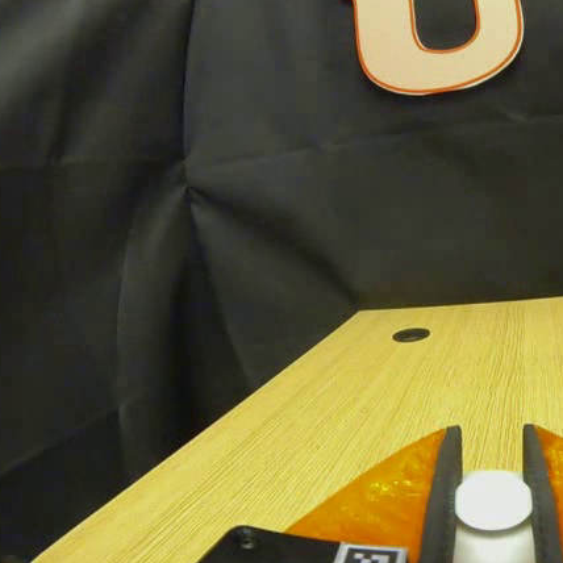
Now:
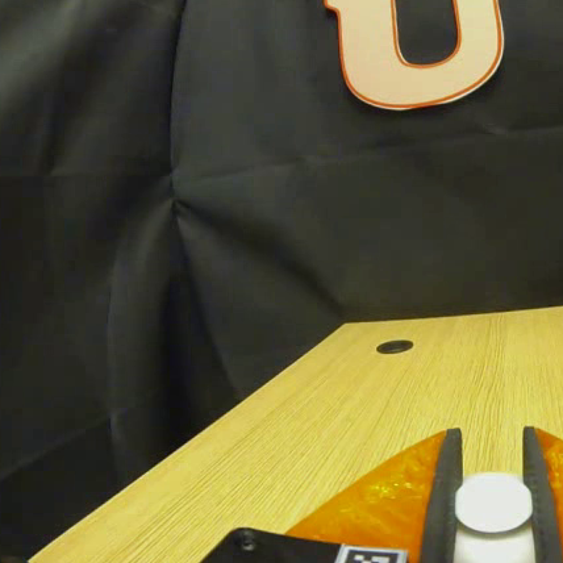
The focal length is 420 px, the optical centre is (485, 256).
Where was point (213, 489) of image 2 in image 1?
[227, 484]
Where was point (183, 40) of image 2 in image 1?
[195, 27]
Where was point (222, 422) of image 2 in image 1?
[236, 413]
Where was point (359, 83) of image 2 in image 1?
[376, 68]
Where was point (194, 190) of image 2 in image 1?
[207, 177]
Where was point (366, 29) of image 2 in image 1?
[382, 14]
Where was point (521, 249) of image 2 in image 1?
[540, 237]
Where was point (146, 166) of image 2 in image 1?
[158, 153]
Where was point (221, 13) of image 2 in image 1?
[234, 0]
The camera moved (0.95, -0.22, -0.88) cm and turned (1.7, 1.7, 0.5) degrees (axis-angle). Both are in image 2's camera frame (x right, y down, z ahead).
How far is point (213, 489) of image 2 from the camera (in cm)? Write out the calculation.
Match in image 1: (227, 484)
Lens distortion: too large to triangulate
Depth ~ 22.8 cm
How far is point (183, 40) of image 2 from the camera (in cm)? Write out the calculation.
Match in image 1: (195, 27)
Lens distortion: too large to triangulate
Depth ~ 51.9 cm
